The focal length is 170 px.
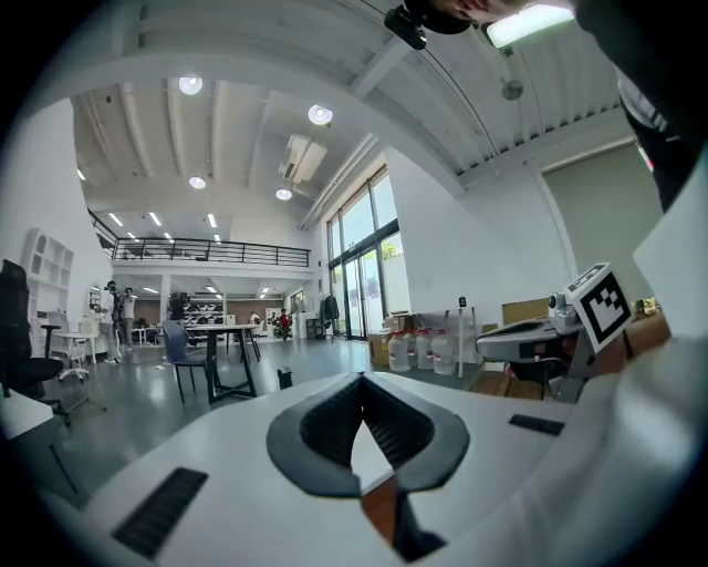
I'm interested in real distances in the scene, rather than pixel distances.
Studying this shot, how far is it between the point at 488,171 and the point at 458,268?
141.3 centimetres

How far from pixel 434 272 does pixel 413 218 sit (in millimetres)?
1059

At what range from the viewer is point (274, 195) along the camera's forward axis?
5.75m

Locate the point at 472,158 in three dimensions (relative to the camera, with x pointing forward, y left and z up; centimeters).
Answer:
(159.9, -153.5, 169.2)

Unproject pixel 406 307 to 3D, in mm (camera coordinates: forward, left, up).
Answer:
(3355, -1042, -415)

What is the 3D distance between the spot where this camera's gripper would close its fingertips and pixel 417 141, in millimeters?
1994

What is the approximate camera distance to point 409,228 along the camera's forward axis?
282.5 centimetres

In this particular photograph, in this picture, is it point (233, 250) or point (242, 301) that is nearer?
point (233, 250)

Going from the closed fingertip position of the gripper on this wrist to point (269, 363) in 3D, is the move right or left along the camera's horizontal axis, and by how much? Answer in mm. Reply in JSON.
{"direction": "left", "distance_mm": 1557}

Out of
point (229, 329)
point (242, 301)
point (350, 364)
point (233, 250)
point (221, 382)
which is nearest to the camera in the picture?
point (229, 329)

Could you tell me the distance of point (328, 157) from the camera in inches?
163.01

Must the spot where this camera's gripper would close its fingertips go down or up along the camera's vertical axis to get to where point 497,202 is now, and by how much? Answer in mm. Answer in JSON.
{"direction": "up", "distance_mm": 1147}

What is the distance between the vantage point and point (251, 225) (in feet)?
18.17

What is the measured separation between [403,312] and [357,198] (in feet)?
12.10

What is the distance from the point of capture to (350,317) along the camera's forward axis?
487.5 cm

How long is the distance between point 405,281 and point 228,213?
666.3 centimetres

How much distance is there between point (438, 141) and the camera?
144.9 centimetres

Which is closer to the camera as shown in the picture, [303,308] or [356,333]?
[356,333]

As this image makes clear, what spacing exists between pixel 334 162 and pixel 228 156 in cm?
355.7

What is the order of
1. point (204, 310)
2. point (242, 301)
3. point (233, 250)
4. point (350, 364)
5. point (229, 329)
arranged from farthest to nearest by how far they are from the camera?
point (242, 301), point (233, 250), point (204, 310), point (350, 364), point (229, 329)

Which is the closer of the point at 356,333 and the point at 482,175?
the point at 482,175

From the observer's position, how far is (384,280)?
382.1 cm

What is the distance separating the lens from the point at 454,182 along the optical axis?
5.846 feet

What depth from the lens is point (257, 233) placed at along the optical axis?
5621 millimetres

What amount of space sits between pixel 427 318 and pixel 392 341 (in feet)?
2.48

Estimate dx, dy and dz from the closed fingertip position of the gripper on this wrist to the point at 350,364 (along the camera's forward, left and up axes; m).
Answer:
(2.410, 0.105, -1.187)

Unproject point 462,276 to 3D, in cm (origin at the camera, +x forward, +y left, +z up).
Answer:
(209.4, -148.9, 15.4)
